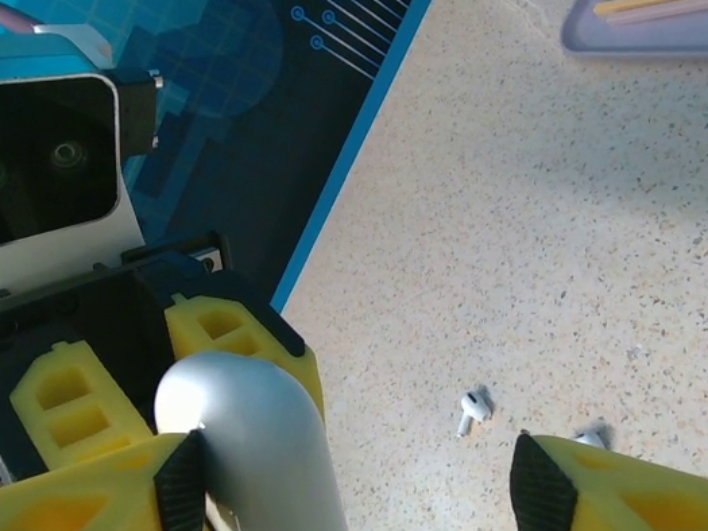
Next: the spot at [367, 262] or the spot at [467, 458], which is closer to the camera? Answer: the spot at [467, 458]
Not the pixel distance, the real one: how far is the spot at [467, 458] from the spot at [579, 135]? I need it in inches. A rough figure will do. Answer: 10 inches
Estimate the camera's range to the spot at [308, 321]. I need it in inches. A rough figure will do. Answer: 25 inches
